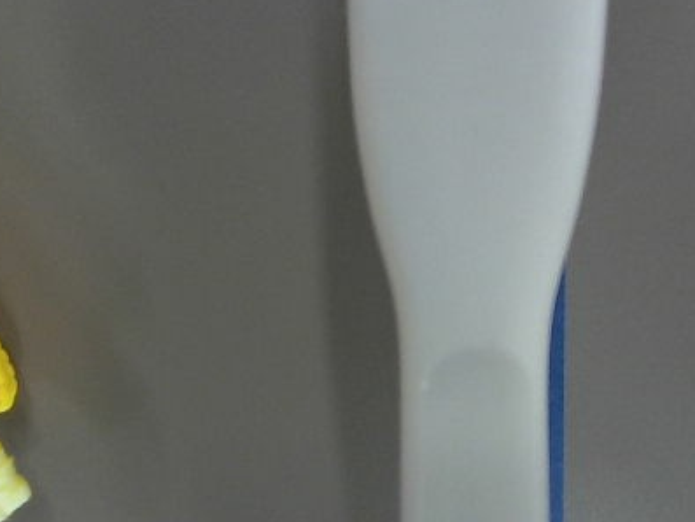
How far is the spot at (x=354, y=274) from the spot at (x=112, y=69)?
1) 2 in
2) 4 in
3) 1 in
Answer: 2) 4 in
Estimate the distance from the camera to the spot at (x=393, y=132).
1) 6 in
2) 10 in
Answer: 1) 6 in
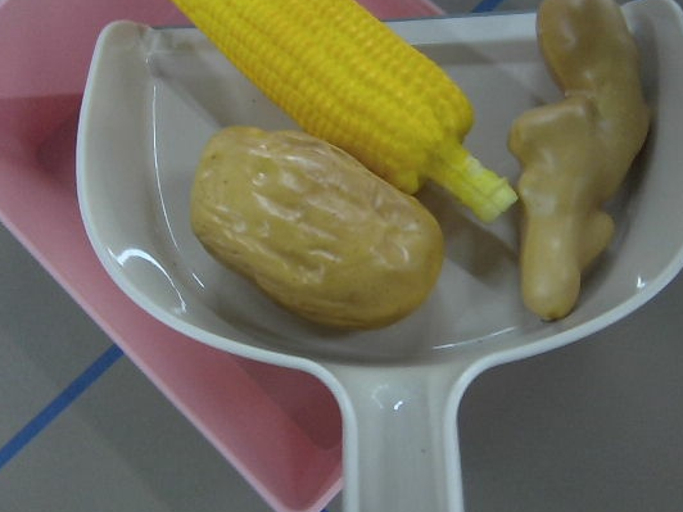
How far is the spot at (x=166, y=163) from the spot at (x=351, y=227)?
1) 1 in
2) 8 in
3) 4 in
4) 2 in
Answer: 3) 4 in
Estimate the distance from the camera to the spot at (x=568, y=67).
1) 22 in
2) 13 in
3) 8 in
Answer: 3) 8 in
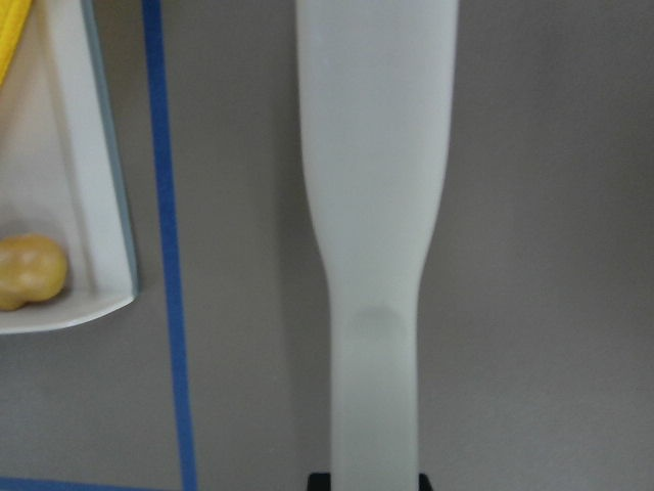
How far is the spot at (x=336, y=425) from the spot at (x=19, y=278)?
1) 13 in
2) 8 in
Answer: 2) 8 in
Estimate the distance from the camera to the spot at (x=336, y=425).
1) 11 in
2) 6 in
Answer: 2) 6 in
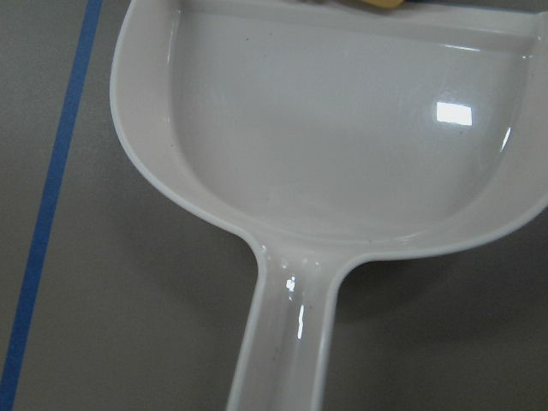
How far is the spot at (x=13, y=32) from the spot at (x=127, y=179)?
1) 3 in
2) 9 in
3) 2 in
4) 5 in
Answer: 4) 5 in
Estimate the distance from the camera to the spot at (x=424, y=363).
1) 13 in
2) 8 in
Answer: 2) 8 in
